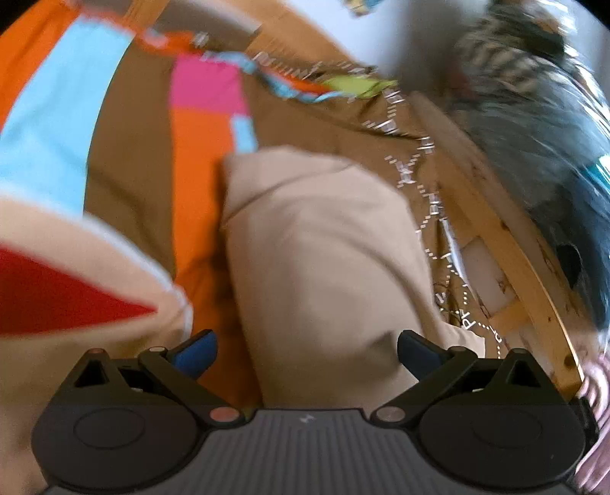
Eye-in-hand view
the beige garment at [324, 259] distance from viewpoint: 14.7 cm
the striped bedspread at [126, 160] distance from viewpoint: 16.0 cm
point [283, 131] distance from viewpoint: 29.5 cm
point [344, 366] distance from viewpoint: 12.7 cm
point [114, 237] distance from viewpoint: 14.3 cm
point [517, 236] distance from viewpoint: 42.5 cm
